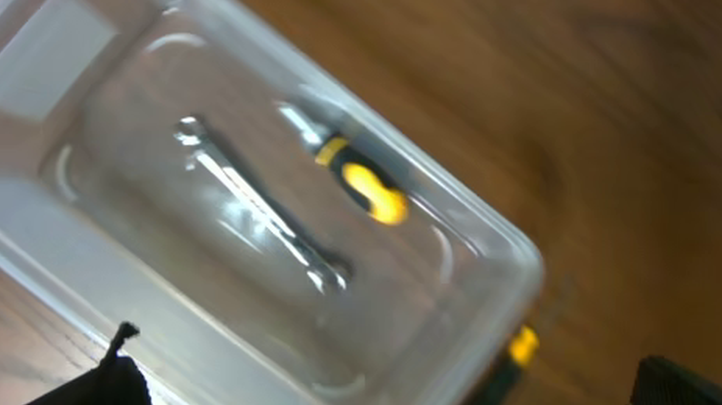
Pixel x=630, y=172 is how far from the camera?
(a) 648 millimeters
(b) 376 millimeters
b
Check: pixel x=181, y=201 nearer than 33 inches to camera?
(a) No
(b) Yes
b
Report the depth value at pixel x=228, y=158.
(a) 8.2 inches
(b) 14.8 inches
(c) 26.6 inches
b
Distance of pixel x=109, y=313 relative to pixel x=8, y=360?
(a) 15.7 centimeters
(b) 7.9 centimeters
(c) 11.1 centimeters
b
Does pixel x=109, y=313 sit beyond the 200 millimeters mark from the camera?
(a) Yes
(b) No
a
